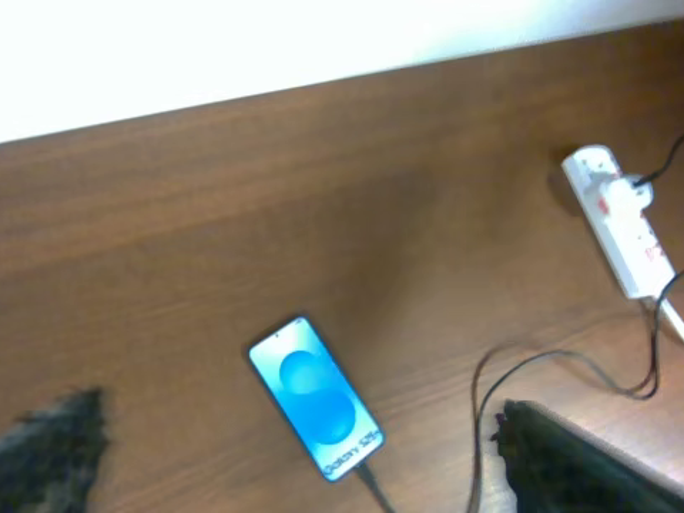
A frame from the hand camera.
Laterally, the phone at (335, 426) lies away from the gripper tips by 26 mm to the right.
The z-distance from the camera to the phone at (335, 426) is 474 mm.
